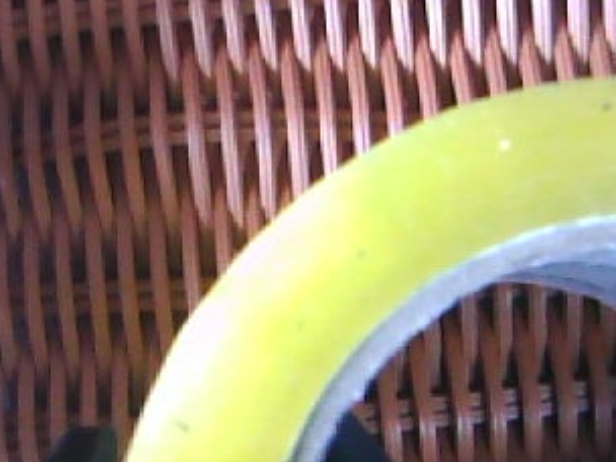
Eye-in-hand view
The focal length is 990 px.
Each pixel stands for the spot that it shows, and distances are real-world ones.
the point at (128,17) ↔ the point at (49,86) distance = 1.9 cm.
the point at (323,82) distance from lens = 17.3 cm.
the point at (49,280) distance to camera = 17.8 cm.
viewer distance to the point at (146,51) = 17.7 cm.
estimated depth of the point at (21,150) = 17.7 cm.
depth of the point at (49,86) = 17.7 cm.
the point at (414,442) z distance from camera = 17.2 cm.
range to the point at (128,17) = 17.6 cm.
